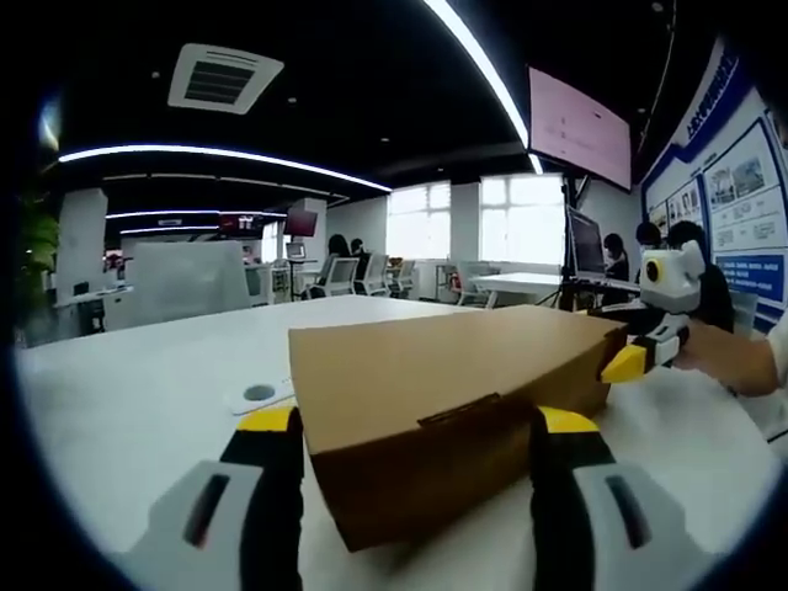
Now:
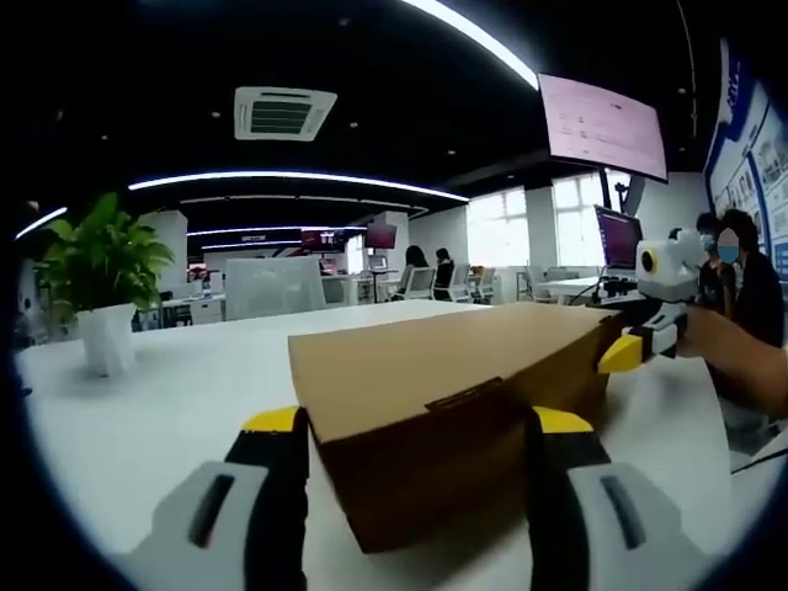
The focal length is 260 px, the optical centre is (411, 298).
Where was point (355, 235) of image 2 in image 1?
[271, 222]
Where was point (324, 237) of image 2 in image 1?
[242, 221]
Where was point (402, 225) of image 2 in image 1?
[321, 213]
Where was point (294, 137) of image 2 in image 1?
[227, 108]
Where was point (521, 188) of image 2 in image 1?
[447, 183]
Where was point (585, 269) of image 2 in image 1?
[508, 264]
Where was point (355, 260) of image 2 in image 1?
[269, 248]
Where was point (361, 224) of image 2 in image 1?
[277, 210]
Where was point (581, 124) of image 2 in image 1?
[562, 125]
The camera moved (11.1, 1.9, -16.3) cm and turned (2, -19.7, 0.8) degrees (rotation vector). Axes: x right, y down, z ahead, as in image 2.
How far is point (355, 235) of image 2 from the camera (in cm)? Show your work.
Match in image 1: (271, 222)
Lens distortion: too large to triangulate
Depth by eye ≈ 577.0 cm
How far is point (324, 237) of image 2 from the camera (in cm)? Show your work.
Match in image 1: (242, 221)
Lens distortion: too large to triangulate
Depth by eye ≈ 334.3 cm
